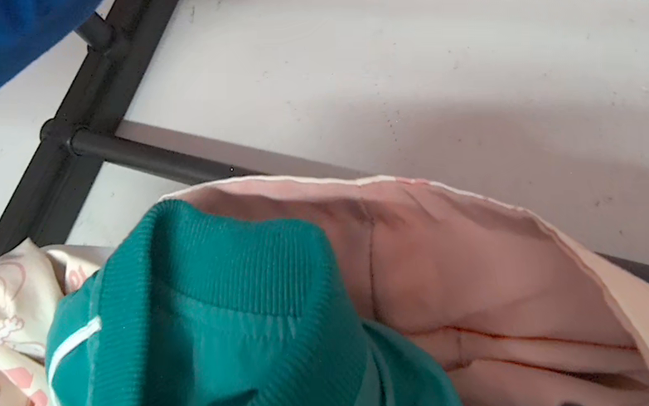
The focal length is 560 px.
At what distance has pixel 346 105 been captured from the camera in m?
0.375

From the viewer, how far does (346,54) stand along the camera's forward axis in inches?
15.33

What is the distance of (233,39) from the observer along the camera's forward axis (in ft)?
1.411

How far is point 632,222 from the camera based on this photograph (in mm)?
297

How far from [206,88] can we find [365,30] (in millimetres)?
129

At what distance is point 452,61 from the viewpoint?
0.360 meters

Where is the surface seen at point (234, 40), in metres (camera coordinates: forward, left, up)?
(0.429, 0.073, 0.122)

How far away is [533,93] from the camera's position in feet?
1.101

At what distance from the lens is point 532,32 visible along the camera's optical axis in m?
0.348

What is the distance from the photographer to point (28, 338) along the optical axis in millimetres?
249

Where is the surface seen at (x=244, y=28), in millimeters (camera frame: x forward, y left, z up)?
(429, 65, 131)

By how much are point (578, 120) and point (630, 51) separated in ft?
0.164

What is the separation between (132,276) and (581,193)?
240 millimetres

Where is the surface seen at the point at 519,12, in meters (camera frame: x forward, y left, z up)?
(0.357, -0.124, 0.116)

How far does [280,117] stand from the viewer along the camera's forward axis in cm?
38.9

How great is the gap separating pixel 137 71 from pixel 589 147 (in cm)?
33.3
